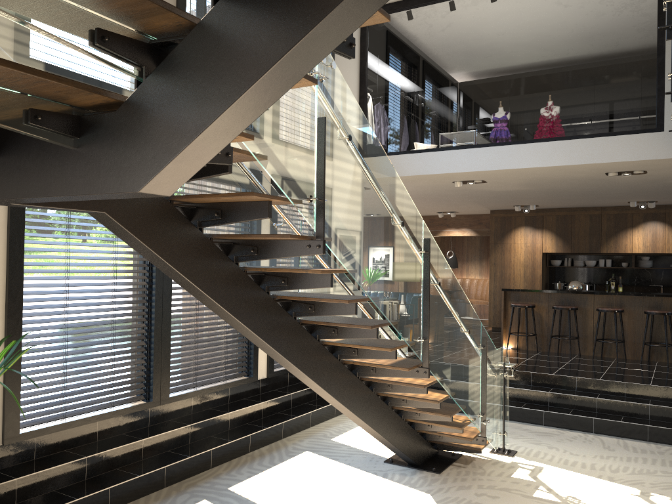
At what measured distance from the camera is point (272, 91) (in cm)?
149

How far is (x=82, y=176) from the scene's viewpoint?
1.76m

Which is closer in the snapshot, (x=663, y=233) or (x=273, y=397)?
(x=273, y=397)

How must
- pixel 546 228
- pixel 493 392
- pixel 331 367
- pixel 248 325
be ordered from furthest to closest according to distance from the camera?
pixel 546 228 → pixel 493 392 → pixel 331 367 → pixel 248 325

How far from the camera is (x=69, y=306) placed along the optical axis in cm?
478

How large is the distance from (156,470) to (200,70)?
4.19m

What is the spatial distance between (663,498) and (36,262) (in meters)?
5.53

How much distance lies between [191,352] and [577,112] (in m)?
28.1

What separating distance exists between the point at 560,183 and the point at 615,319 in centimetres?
222

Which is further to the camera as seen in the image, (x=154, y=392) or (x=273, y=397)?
(x=273, y=397)

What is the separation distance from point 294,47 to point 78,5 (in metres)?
0.57

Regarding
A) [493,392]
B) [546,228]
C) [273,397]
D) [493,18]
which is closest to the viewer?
[493,392]

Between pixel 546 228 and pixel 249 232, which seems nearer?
pixel 249 232

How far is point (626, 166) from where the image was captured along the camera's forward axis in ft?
24.0

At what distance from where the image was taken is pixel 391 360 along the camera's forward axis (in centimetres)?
439

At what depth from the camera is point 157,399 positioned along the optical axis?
554 centimetres

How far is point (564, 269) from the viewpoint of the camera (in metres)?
13.1

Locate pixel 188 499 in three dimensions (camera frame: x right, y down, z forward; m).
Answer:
(-1.20, 1.94, 4.71)

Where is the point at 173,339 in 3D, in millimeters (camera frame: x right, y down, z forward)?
(-1617, 793, 5793)

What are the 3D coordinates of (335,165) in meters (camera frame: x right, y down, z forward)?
(0.00, -0.52, 3.19)

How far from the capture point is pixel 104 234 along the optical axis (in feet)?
17.4

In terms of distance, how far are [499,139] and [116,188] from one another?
28.3 metres

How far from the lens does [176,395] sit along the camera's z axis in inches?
227
